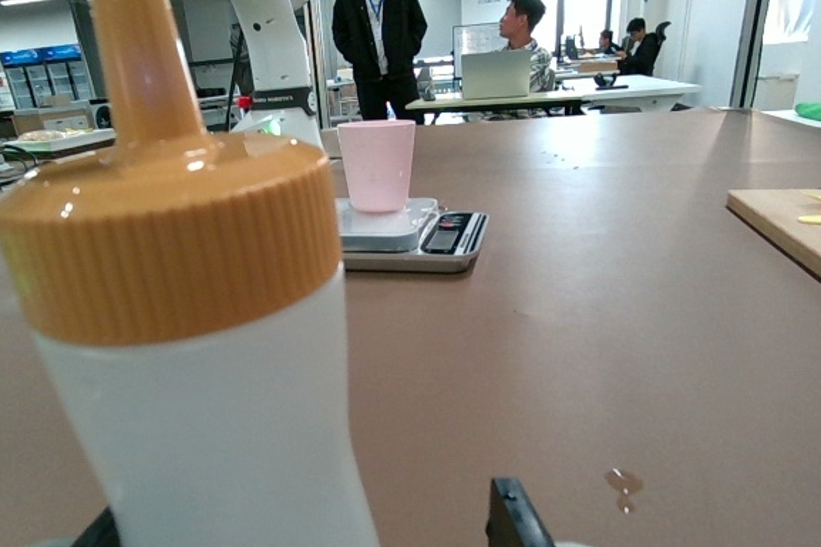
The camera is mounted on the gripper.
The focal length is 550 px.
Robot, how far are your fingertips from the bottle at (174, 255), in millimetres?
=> 111 millimetres.
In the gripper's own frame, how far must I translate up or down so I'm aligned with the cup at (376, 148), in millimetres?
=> Shift 146 millimetres up.
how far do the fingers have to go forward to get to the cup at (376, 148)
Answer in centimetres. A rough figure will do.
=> 36 centimetres along the approach axis.
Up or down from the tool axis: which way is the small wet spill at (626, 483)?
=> Shift down.
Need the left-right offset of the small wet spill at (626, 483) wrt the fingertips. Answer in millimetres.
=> Roughly 121 millimetres right.
